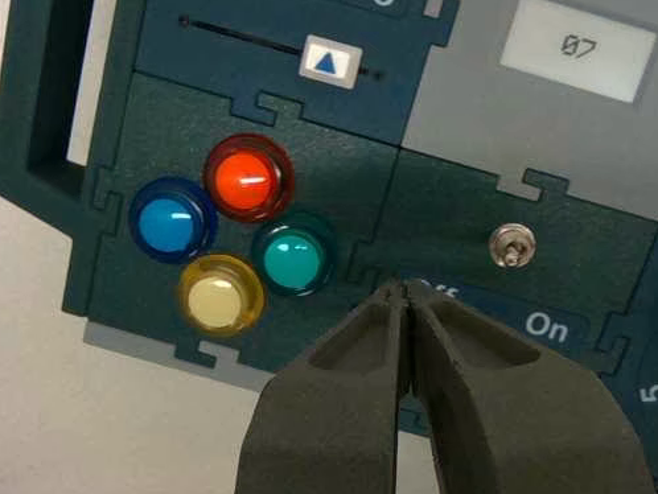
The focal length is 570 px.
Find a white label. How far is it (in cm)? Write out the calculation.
Location: (588, 52)
Edges: (511, 28), (645, 69)
Span in pixels = √((645 - 511)² + (69 - 28)²) = 140 px
Real span ≈ 4.9 cm
Distance = focal length · real span / span in pixels = 570 · 4.9 / 140 = 19.9 cm
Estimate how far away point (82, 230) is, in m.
0.221
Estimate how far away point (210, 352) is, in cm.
22.9
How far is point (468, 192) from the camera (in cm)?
20.8
